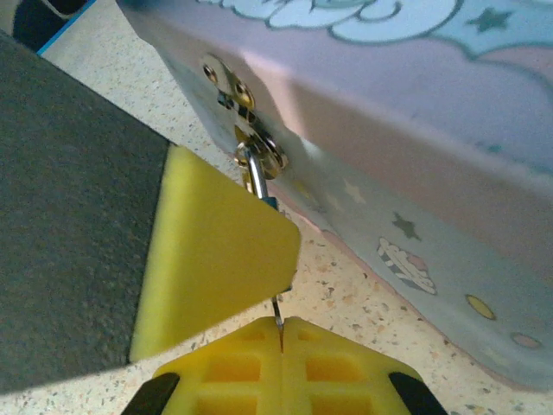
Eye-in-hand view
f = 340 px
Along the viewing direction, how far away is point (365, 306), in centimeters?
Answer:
12.1 centimeters.
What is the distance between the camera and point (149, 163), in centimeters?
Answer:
About 5.2 centimeters from the camera.
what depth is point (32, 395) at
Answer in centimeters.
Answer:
Around 16.8 centimeters.
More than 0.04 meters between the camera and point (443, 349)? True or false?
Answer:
True.
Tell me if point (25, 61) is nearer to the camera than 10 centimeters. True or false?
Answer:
True.
